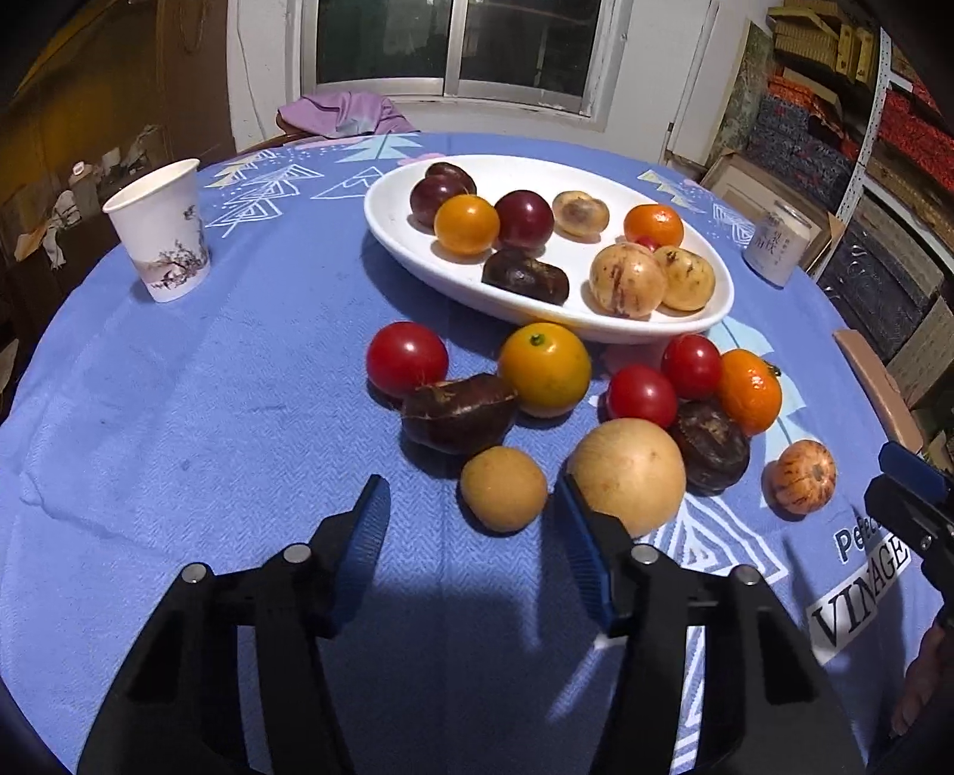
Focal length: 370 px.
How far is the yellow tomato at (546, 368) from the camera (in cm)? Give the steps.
Physical size ≈ 3.6 cm
Opposite edges: (520, 329), (572, 407)
Size in the image = √((572 − 520)² + (407 − 329)²) = 94 px
Depth = focal length × physical size ÷ size in the image = 370 × 3.6 ÷ 94 = 14.2 cm
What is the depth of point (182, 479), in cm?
11.3
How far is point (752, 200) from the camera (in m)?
0.911
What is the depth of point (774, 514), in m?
0.129
